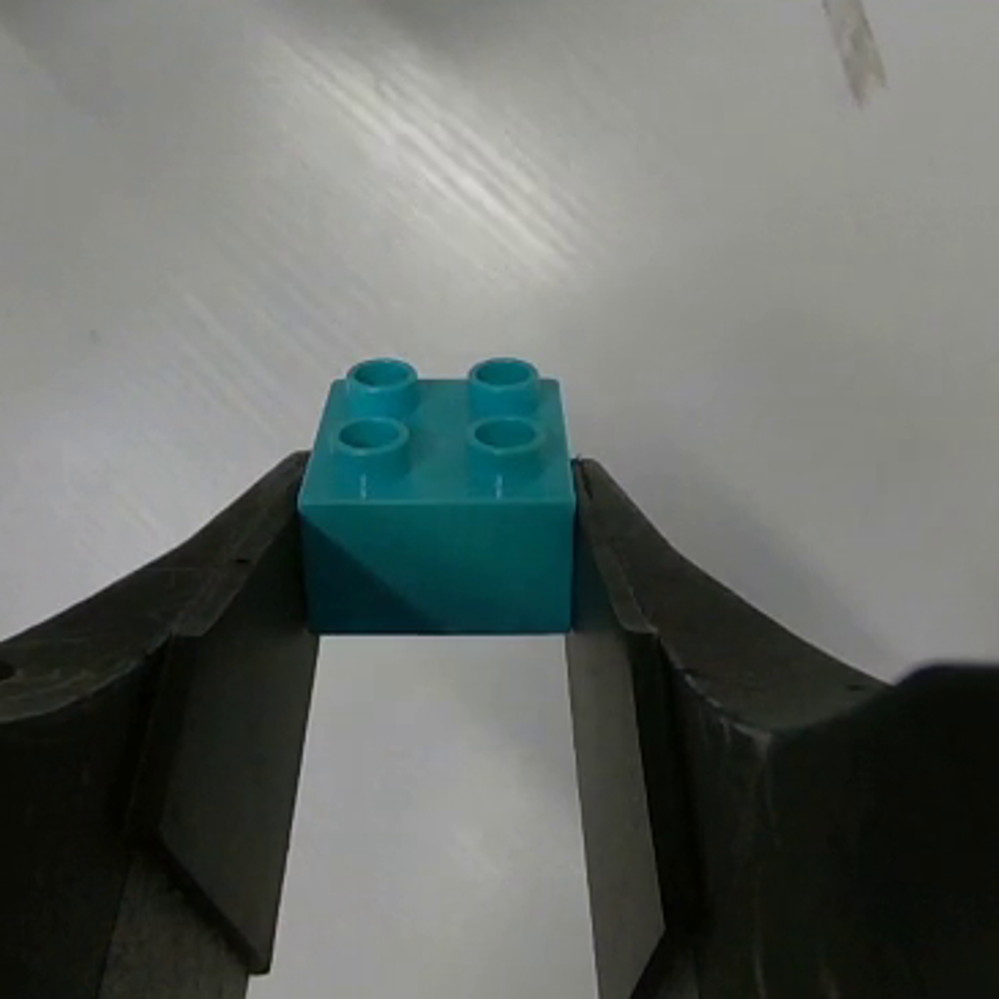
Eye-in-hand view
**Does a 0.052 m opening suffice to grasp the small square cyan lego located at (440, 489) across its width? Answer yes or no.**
Yes.

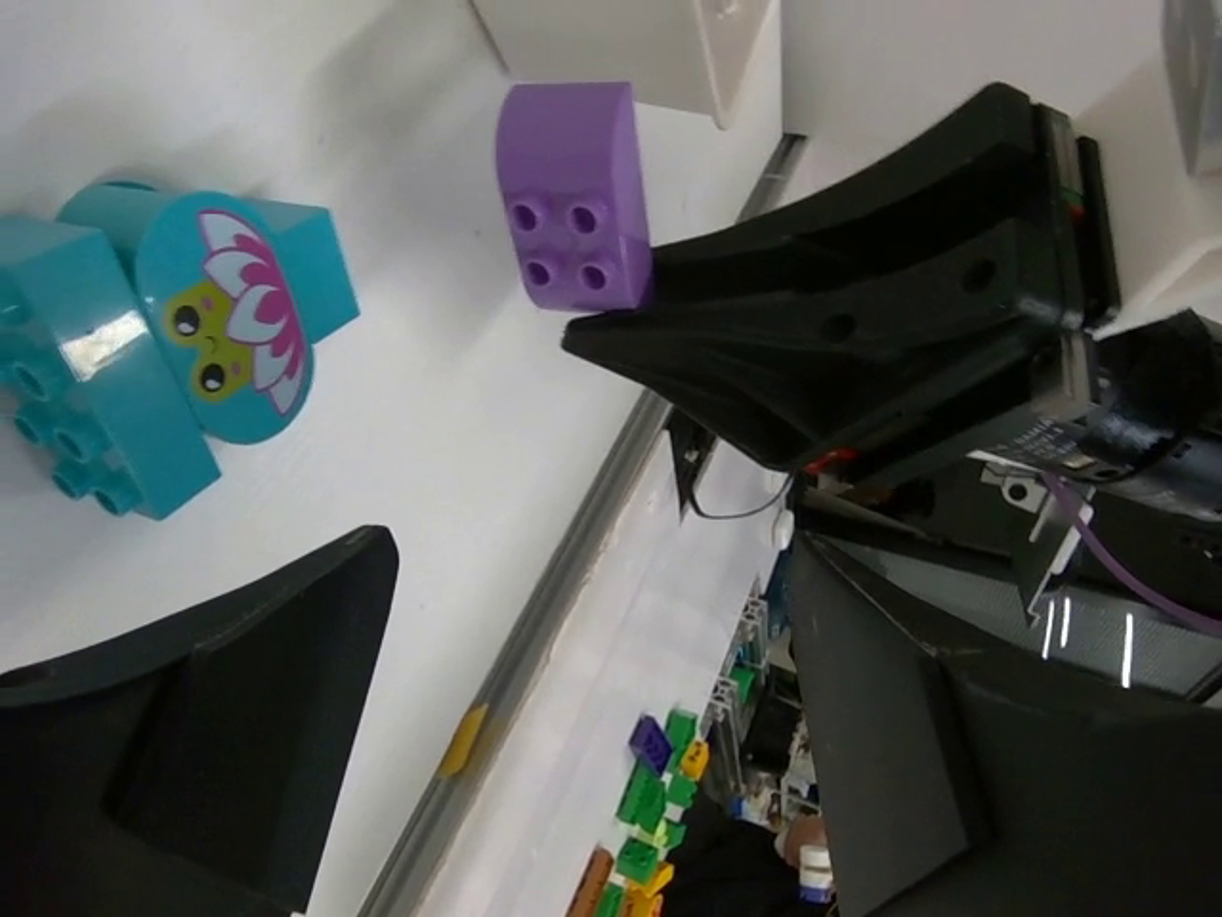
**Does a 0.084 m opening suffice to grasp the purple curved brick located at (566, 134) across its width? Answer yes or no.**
Yes.

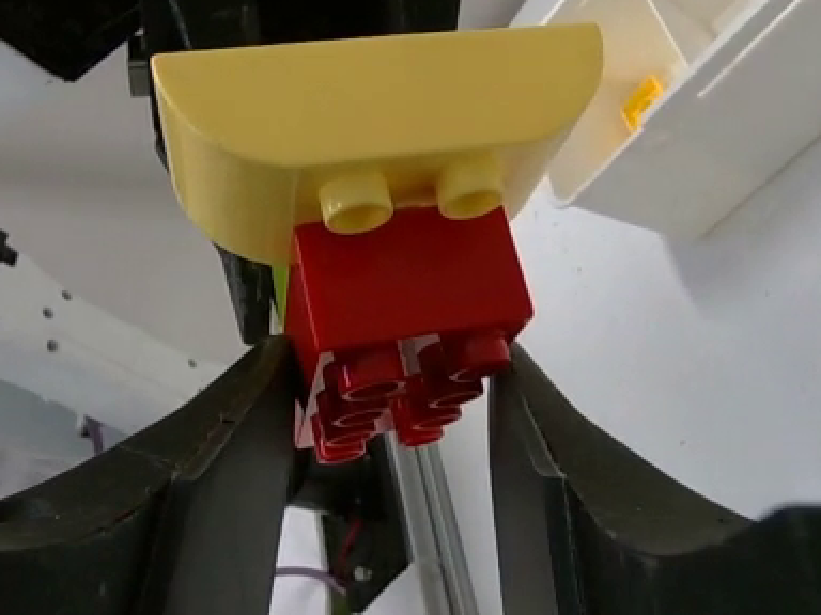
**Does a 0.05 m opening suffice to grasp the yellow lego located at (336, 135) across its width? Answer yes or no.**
Yes.

